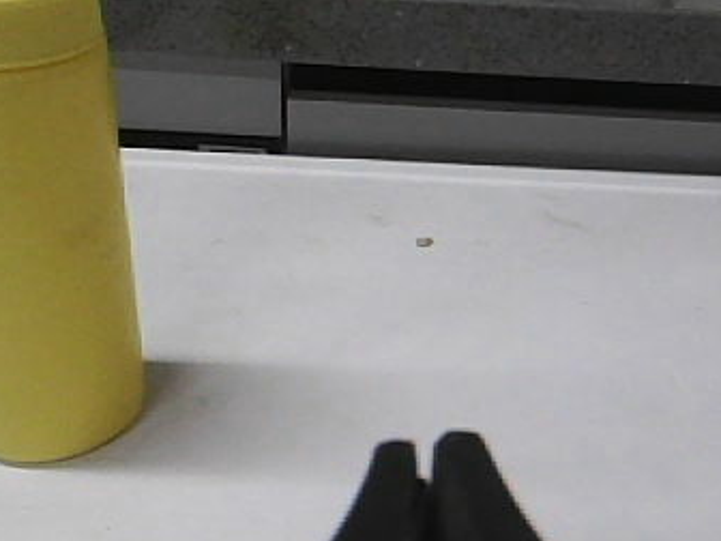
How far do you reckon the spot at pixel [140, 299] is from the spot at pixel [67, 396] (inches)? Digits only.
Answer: 4.3
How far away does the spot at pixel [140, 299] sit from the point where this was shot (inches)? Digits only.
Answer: 18.4
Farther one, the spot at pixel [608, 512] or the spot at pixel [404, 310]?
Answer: spot at pixel [404, 310]
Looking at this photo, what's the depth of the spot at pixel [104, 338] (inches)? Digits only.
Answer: 14.2
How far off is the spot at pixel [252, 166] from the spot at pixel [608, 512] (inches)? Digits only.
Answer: 11.9
